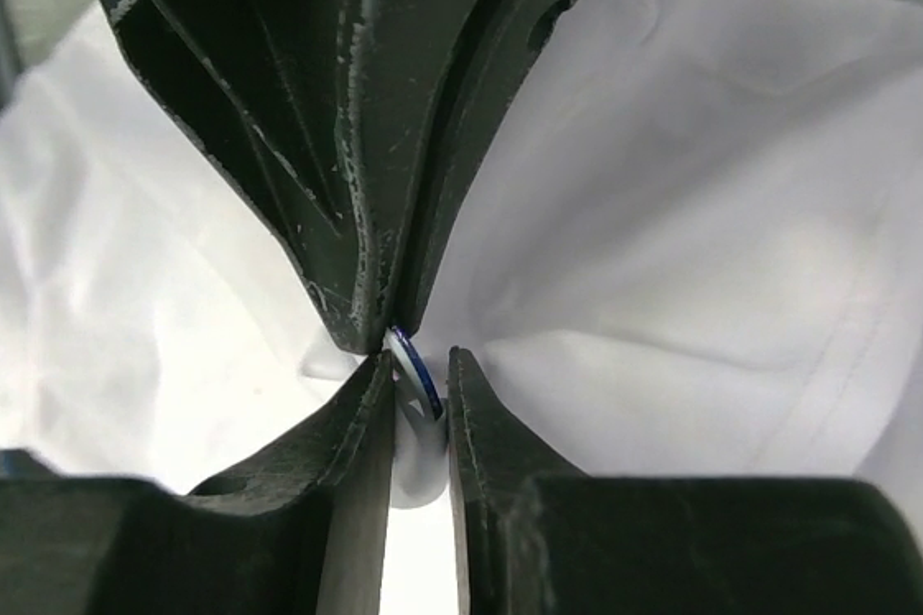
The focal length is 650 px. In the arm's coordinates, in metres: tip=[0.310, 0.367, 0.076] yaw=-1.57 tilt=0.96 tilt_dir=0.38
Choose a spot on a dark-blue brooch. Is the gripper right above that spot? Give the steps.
Dark-blue brooch: at (413, 362)
Where the gripper would land: (498, 345)
Offset right in the picture ≈ 0.005 m, after correcting for the viewing angle (in raw pixels, the point is left of the landing spot)
Offset up in the picture ≈ 0.002 m
Picture right, in the arm's axes = (cos(yaw), sin(yaw)) = (cos(-1.57), sin(-1.57)) = (0.001, -1.000)
Picture up, in the arm's axes = (-sin(yaw), cos(yaw)) = (1.000, 0.001)
Move = offset right · picture right + offset up · picture up = 0.005 · (0.001, -1.000) + 0.002 · (1.000, 0.001) = (0.002, -0.005) m
Goal = tip + move = (0.310, 0.367) + (0.002, -0.005) = (0.312, 0.362) m
Distance to move = √(0.002² + (-0.005)²) = 0.005 m
Lined up (within 0.02 m)? 0.005 < 0.02, so yes
